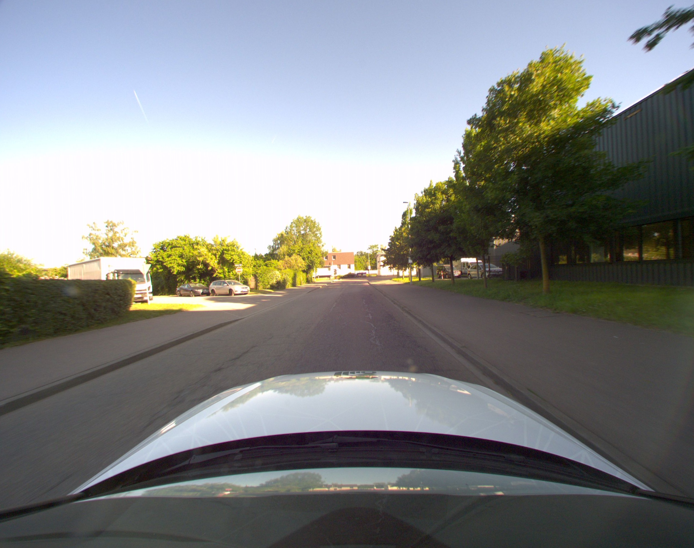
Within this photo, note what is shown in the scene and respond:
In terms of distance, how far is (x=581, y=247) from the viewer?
46.8 ft

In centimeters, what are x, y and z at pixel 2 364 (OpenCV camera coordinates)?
(-690, 180, 513)

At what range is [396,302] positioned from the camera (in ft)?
42.4

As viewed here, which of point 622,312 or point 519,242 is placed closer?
point 622,312

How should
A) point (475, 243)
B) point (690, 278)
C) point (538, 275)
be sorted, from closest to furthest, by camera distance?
point (690, 278), point (475, 243), point (538, 275)

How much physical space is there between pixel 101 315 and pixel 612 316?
16.1 m

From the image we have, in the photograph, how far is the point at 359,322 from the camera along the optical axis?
831 cm

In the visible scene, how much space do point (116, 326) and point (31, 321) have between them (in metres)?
2.24

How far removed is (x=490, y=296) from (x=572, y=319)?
18.0 ft

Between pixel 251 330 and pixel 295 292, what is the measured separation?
1652cm

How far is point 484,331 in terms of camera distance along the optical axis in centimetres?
602

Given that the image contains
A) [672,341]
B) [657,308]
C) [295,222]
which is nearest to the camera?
[672,341]

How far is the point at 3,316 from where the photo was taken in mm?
6417

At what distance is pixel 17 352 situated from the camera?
19.8ft

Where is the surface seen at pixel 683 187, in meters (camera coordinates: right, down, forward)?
(12.58, -3.16, 9.85)

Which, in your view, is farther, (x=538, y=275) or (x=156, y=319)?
(x=538, y=275)

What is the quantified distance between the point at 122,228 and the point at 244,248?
2984 cm

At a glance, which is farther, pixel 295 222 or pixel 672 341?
pixel 295 222

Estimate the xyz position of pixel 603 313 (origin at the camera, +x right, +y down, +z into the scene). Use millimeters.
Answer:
(6373, 1016, 6571)

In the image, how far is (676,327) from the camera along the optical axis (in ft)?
16.5

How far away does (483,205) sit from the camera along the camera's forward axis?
955 cm

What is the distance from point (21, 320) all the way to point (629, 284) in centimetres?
2128

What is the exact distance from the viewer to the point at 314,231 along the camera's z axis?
56.3 meters
